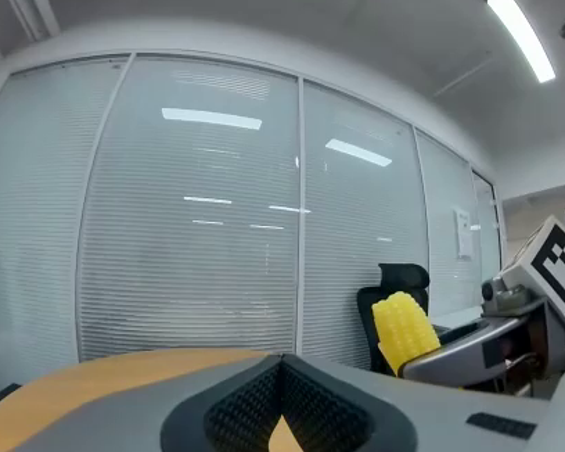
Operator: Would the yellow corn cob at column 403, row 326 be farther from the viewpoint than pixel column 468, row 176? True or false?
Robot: false
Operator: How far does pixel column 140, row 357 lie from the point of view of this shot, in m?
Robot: 0.619m
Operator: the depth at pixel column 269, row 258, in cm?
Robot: 98.5cm
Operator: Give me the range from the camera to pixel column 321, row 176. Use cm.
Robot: 116.9cm
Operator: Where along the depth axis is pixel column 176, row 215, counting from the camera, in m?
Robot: 0.891m
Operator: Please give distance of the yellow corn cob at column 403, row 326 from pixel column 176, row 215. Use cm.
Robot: 95.3cm
